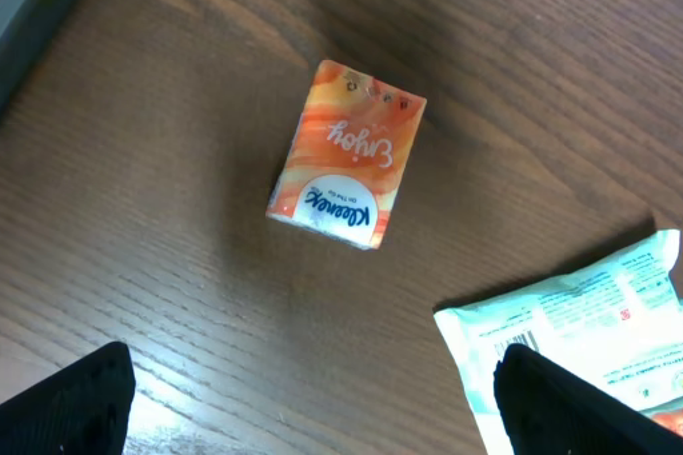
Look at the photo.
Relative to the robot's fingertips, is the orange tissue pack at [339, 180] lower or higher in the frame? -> higher
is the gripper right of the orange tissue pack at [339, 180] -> no
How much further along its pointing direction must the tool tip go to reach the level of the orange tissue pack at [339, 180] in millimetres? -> about 108 millimetres
